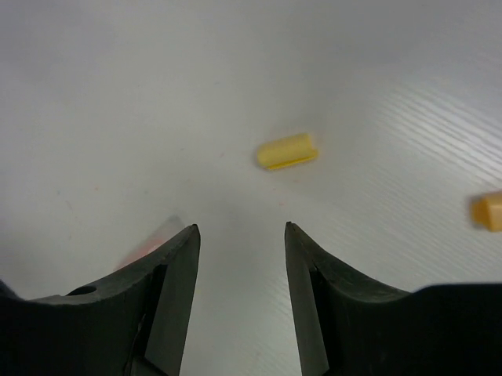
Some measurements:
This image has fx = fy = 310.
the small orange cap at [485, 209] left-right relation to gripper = right
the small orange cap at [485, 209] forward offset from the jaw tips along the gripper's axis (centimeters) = 3.5
